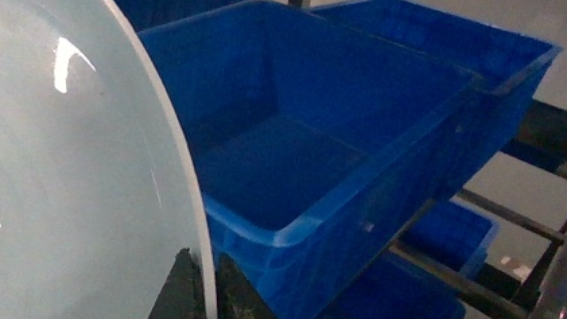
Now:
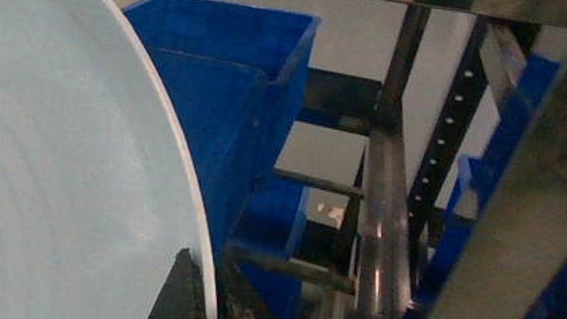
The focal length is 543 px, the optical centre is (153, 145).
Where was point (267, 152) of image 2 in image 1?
[463, 164]
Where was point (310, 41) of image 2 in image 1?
[543, 68]
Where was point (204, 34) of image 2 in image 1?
[422, 43]
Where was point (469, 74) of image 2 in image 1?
out of view
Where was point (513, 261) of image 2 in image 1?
out of view
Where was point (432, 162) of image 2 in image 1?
out of view
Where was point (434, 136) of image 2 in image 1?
out of view
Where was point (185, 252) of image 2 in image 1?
on the gripper
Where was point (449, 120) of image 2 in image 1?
out of view
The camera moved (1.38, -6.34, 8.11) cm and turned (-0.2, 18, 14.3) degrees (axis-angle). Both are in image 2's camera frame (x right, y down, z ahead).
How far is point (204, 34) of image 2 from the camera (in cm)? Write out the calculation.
Match in image 1: (422, 43)
Lens distortion: small
With the camera's turn undone = (422, 43) rotated by (0.2, -18, -14.3) degrees = (205, 12)
Disparity in y = 12 - 34 = -22 px
Pixels from centre = 12 - 145 = -133 px
Depth = (focal length * move down - pixels from centre * move ahead) / disparity = (543 * (-6.34) - (-133) * 8.11) / (-22) = (-3442.62 - (-1078.63)) / (-22) = -2363.99 / (-22) = 107.5 cm
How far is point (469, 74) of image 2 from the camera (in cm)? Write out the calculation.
Match in image 1: out of view, so can't triangulate
Depth ~ 88.4 cm
